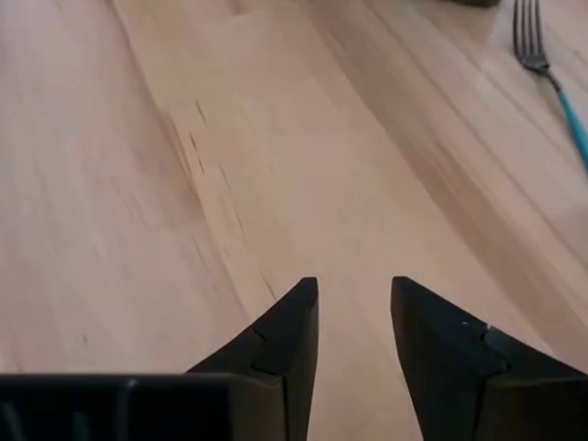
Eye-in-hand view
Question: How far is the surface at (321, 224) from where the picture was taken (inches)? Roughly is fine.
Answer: Roughly 8 inches.

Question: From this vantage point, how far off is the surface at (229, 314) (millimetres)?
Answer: Roughly 172 millimetres.

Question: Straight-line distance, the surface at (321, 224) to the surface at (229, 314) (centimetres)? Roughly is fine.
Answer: Roughly 6 centimetres.

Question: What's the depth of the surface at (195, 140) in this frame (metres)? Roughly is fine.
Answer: Roughly 0.22 metres.

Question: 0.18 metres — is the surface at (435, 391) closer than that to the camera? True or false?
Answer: True.

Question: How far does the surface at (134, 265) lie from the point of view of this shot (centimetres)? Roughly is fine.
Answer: Roughly 18 centimetres.

